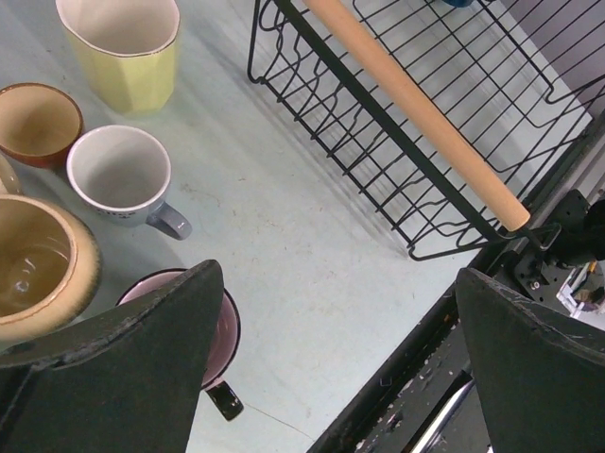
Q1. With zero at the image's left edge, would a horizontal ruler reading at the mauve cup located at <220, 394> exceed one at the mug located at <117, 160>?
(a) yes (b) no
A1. a

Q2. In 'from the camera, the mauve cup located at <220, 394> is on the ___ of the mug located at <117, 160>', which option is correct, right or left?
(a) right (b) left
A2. a

